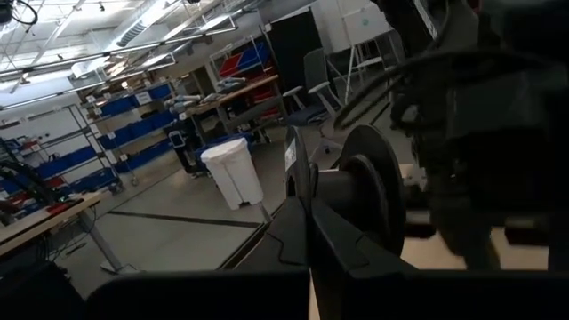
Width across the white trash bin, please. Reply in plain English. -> Probably around 0.38 m.
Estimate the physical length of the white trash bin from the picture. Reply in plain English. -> About 0.61 m.
